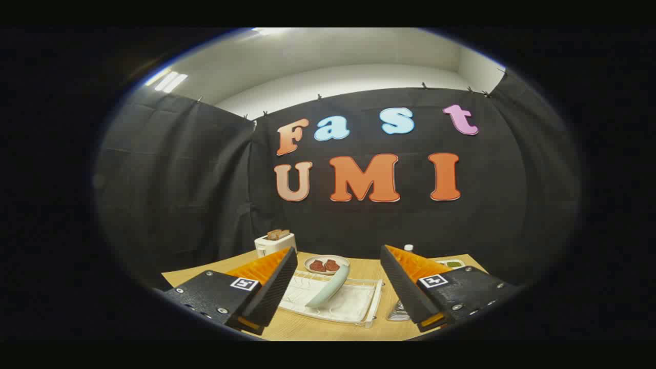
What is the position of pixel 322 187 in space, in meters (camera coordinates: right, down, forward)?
(-0.058, -0.021, 0.887)

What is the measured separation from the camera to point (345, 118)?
838 mm

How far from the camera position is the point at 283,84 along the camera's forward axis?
1.15m

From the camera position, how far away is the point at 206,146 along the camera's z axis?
812 millimetres

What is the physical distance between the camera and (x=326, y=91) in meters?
1.00

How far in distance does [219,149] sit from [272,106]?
600 mm

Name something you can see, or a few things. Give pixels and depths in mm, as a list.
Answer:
- pale blue plate (328,292): 302 mm
- white dish rack (358,308): 370 mm

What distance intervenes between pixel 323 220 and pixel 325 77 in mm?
1209

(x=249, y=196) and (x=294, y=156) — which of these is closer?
(x=294, y=156)

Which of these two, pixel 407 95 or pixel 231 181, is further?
pixel 231 181

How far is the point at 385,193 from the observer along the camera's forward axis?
2.485ft

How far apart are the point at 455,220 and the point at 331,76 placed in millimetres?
1368

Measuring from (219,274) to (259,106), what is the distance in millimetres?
1563

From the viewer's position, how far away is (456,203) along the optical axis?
623 millimetres

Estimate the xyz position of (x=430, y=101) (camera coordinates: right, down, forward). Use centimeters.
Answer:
(51.4, -54.3, 65.2)

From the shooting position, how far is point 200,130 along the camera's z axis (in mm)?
751

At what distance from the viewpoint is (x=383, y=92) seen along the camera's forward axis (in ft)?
2.46
